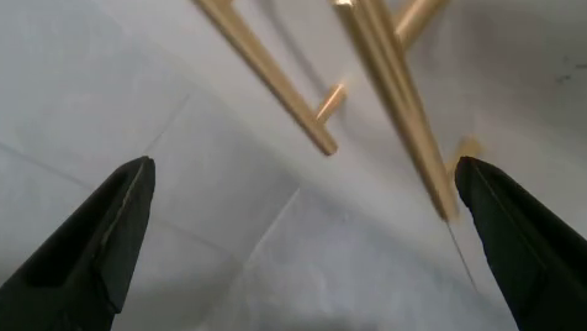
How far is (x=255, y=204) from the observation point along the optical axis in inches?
33.27

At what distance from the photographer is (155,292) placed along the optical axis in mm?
763

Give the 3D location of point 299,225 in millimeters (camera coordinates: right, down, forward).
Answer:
(11, 131, 888)

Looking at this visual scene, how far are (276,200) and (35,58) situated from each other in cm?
53.3

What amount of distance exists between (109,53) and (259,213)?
17.80 inches

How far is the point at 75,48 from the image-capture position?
0.495 meters

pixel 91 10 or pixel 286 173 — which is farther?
pixel 286 173

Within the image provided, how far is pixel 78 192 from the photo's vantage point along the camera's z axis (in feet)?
1.876

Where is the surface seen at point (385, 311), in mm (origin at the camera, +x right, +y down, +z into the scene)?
(165, 265, 732)

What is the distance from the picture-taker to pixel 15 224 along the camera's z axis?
53.2 cm

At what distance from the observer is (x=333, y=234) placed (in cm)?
84.2

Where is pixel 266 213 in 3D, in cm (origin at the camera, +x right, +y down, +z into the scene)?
(-5.8, 10.3, 87.9)

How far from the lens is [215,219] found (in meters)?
0.781

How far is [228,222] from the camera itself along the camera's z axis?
813 millimetres

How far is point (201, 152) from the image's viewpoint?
691 mm

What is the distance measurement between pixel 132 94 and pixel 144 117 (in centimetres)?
4.0

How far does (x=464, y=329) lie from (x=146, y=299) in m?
0.568

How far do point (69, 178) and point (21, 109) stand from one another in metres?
0.115

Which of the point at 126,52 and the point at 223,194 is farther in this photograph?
the point at 223,194

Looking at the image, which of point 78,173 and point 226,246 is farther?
point 226,246

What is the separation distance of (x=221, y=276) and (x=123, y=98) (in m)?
0.462
